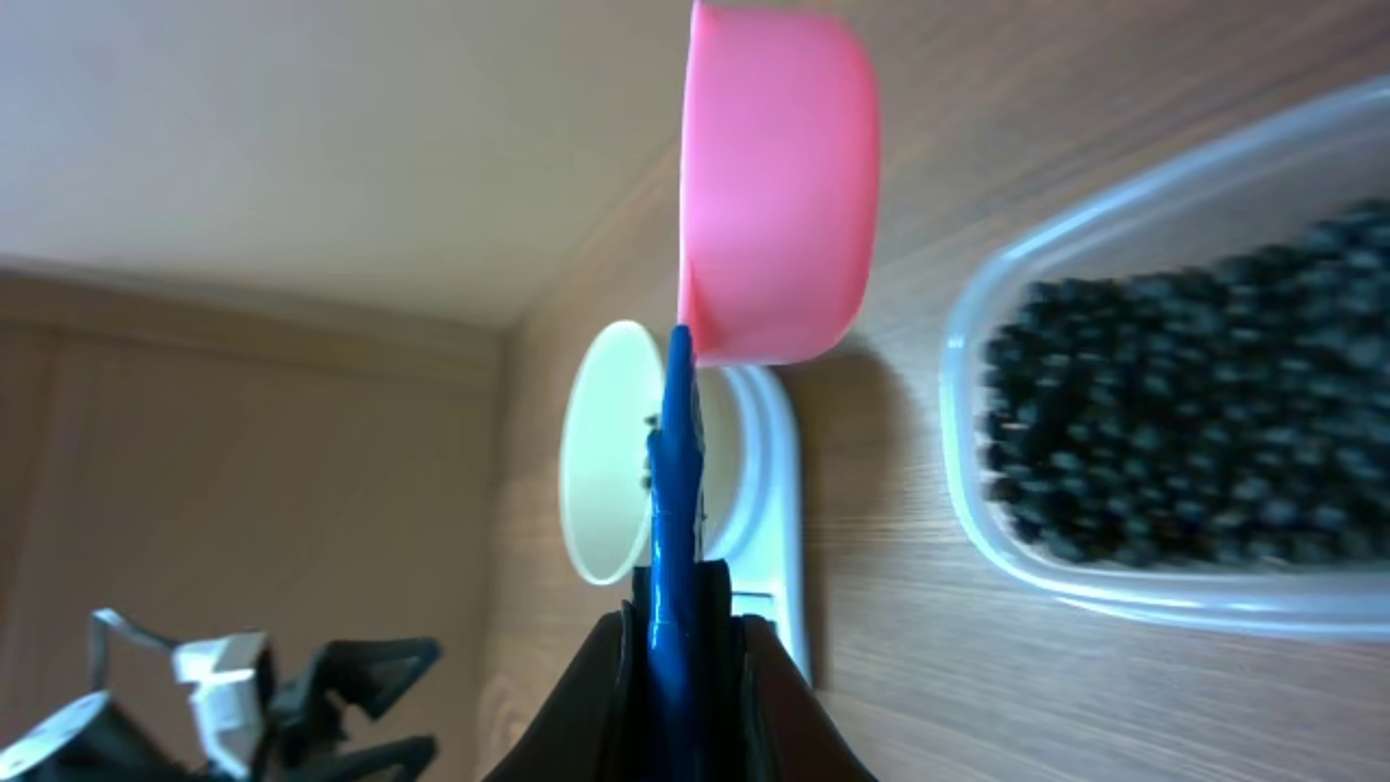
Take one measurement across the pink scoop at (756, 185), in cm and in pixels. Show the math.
Actual span: about 3.4 cm
Edge pixels: (680, 182), (876, 190)
Apparent span = sqrt((876 - 680)^2 + (190 - 182)^2) = 196 px
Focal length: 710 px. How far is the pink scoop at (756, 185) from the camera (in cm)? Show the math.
Depth = focal length * actual span / apparent span = 710 * 3.4 / 196 = 12.3 cm
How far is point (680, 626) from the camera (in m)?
0.080
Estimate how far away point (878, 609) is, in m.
0.365
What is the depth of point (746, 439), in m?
0.424
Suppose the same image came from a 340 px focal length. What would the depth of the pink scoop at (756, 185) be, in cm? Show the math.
Depth = focal length * actual span / apparent span = 340 * 3.4 / 196 = 5.9 cm
